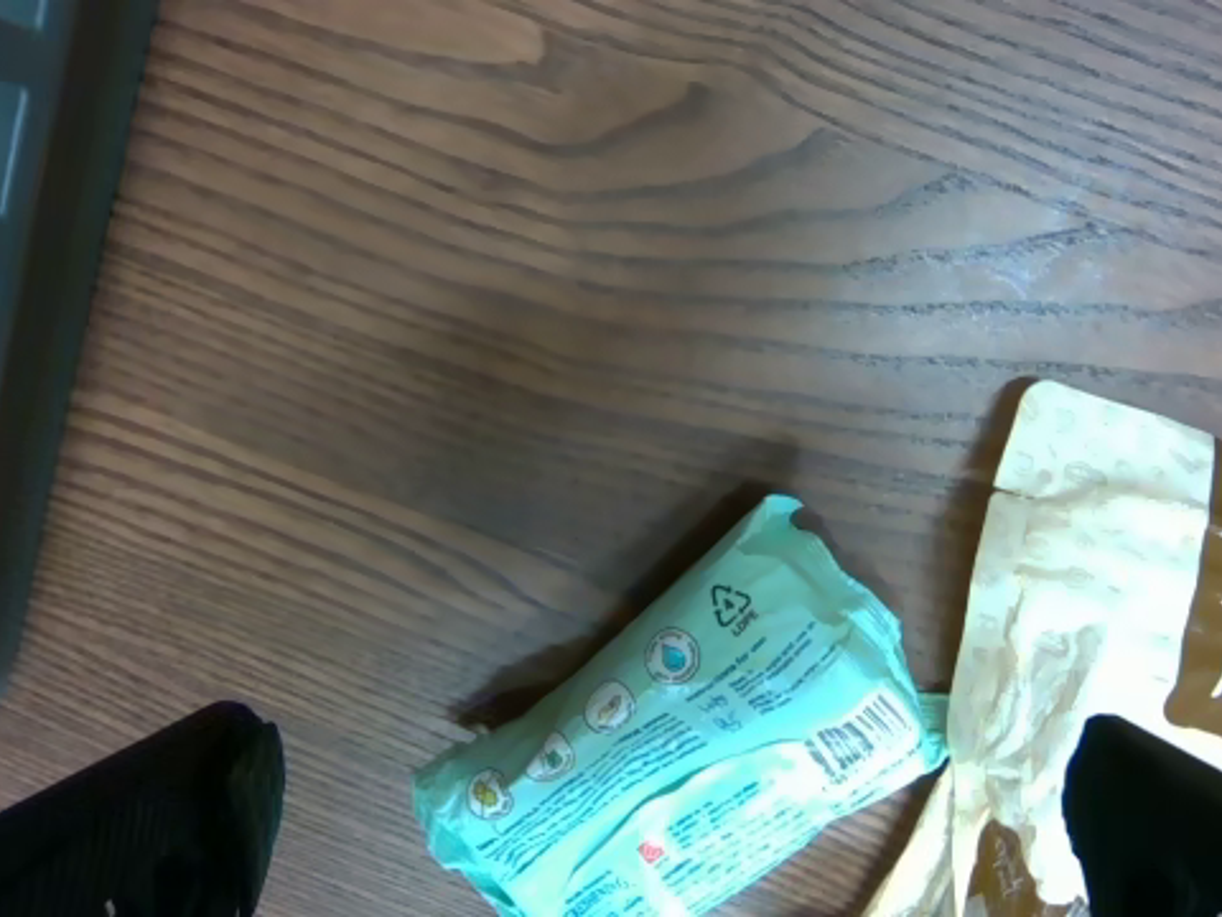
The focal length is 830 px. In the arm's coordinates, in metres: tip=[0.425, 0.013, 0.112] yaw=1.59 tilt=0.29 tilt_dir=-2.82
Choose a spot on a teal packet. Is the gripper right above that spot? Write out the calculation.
Teal packet: at (686, 742)
Going straight down, the gripper lands at: (699, 512)
Error right in the picture ≈ -0.001 m
Error up in the picture ≈ -0.050 m
Picture right, in the arm's axes = (cos(yaw), sin(yaw)) = (cos(1.59), sin(1.59)) = (-0.019, 1.000)
Picture up, in the arm's axes = (-sin(yaw), cos(yaw)) = (-1.000, -0.019)
Move = error right * picture right + error up * picture up = -0.001 * (-0.019, 1.000) + (-0.050) * (-1.000, -0.019) = (0.050, 0.000) m
Goal = tip + move = (0.425, 0.013) + (0.050, 0.000) = (0.475, 0.013) m
Length of the move = sqrt(0.050^2 + 0.000^2) = 0.050 m
Lined up (within 0.02 m)? 0.050 >= 0.02, so no
